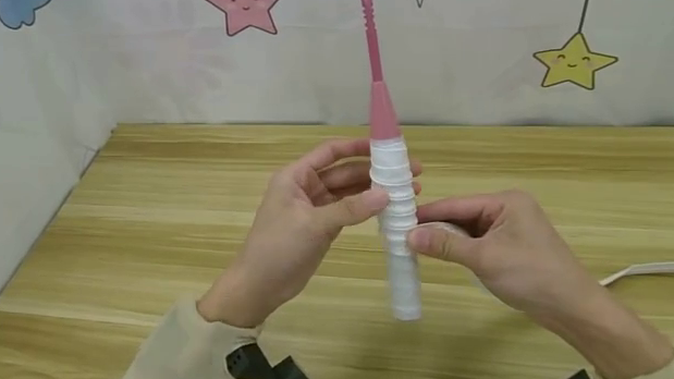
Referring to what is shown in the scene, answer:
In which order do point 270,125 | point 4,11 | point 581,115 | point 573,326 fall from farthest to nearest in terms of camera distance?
point 270,125
point 581,115
point 4,11
point 573,326

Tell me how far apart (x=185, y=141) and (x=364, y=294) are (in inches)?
15.28

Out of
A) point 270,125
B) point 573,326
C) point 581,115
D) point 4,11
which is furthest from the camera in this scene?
point 270,125

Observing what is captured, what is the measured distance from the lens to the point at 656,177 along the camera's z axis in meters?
0.63

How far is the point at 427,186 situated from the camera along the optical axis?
2.017 ft

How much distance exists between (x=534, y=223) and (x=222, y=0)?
48.5 centimetres

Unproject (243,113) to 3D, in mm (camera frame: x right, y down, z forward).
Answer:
(-137, -125, 769)

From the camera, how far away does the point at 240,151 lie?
2.479ft

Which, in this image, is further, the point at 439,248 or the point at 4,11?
the point at 4,11

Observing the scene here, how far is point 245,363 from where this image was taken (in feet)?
1.19

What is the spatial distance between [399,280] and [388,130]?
126 mm

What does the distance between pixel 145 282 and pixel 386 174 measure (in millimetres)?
365

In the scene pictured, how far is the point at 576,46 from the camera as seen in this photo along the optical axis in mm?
639

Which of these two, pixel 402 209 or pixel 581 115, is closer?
pixel 402 209

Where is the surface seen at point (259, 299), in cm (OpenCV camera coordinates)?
(-5.3, 8.3, 37.0)

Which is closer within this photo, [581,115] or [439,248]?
[439,248]

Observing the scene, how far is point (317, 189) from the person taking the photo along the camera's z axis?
15.71 inches

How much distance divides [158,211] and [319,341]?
29.2 cm

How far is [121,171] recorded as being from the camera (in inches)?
28.86

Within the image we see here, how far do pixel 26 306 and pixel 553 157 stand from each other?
2.076 feet

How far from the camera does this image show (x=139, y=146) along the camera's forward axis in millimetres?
773

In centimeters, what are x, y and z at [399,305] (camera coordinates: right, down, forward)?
(4.5, 9.5, 41.2)

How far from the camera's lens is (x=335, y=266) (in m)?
0.60
